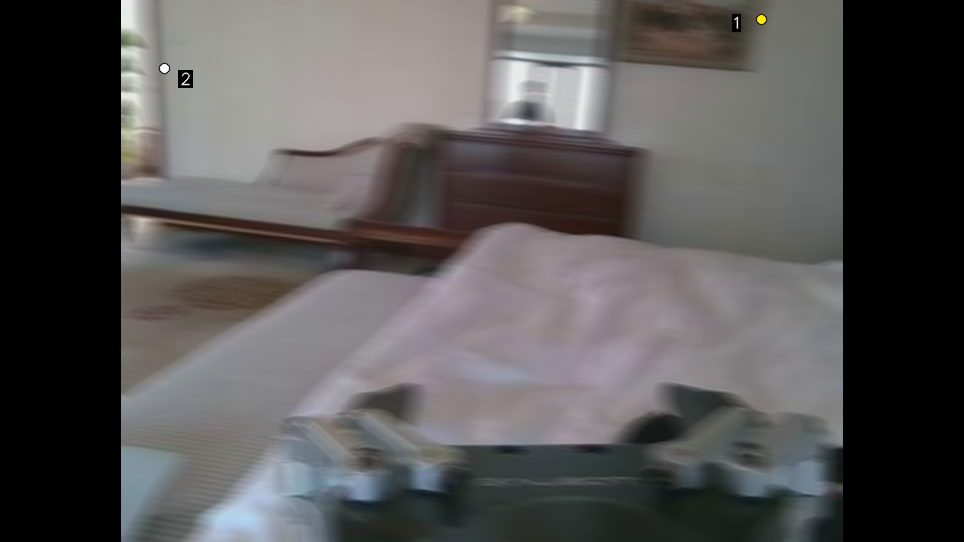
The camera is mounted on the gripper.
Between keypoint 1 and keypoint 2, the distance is 12.5 ft.
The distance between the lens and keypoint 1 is 10.5 ft.
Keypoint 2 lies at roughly 12.7 ft from the camera.
